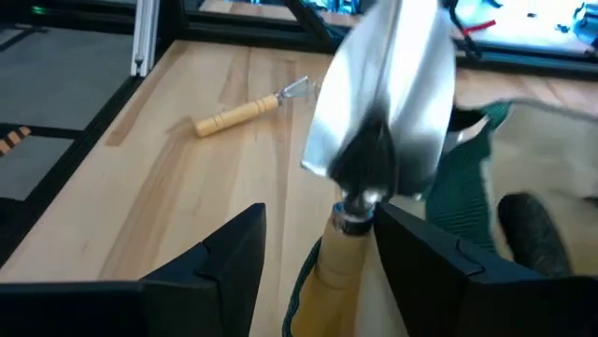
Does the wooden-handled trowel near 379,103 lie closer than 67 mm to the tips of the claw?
Yes.
